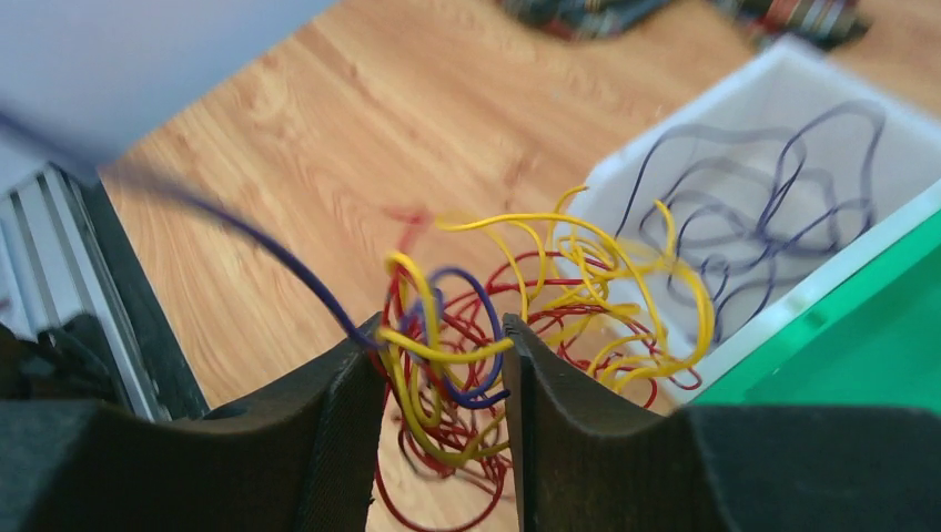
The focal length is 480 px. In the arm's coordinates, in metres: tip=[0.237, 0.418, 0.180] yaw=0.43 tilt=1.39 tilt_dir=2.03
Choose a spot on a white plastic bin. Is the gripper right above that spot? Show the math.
White plastic bin: pixel (789, 88)
Going straight down, the gripper lands at: (508, 424)
Offset right in the image ≈ 0.182 m
Offset up in the image ≈ 0.169 m
Image right, in the arm's axes = (cos(yaw), sin(yaw)) = (cos(0.43), sin(0.43)) = (0.909, 0.417)
Image up, in the arm's axes = (-sin(yaw), cos(yaw)) = (-0.417, 0.909)
Move = offset right × image right + offset up × image up = 0.182 × (0.909, 0.417) + 0.169 × (-0.417, 0.909) = (0.095, 0.230) m
Target = tip + move = (0.237, 0.418) + (0.095, 0.230) = (0.332, 0.648) m
Length of the move = √(0.095² + 0.230²) = 0.249 m
Lined up (within 0.02 m)? 0.249 ≥ 0.02, so no
